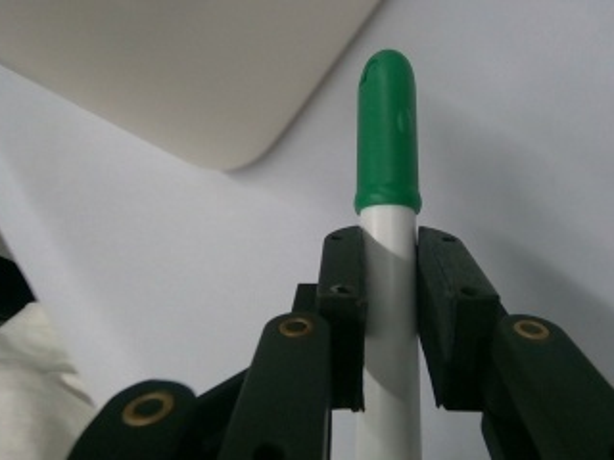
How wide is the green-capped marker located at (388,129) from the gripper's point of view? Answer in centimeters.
approx. 1.5 centimeters

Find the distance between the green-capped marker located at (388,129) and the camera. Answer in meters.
approx. 0.107 meters

